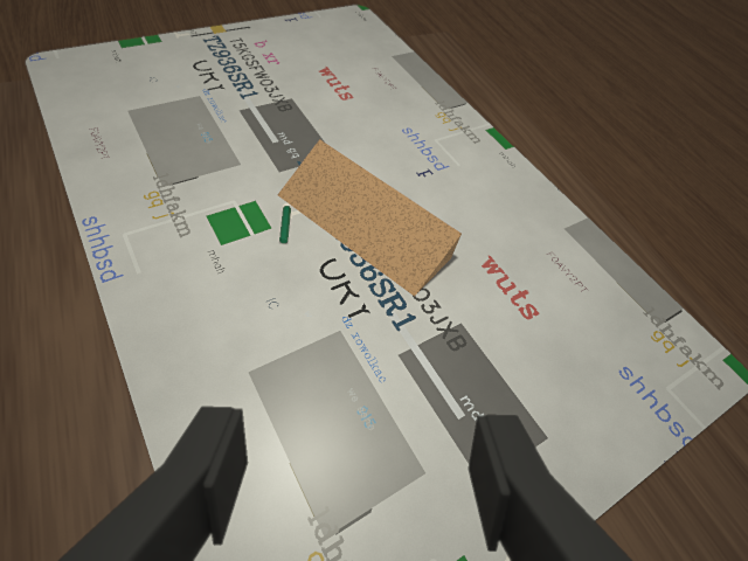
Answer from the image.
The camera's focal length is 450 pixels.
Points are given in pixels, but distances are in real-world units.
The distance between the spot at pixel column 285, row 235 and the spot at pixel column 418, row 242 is 10.6 cm.
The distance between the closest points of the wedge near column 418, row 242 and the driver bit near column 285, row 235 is 0.5 cm.
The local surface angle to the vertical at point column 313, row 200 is 59 deg.
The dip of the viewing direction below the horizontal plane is 55 deg.
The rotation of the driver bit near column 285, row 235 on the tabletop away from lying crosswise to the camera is 88 deg.
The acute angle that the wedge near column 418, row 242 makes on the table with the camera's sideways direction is 39 deg.
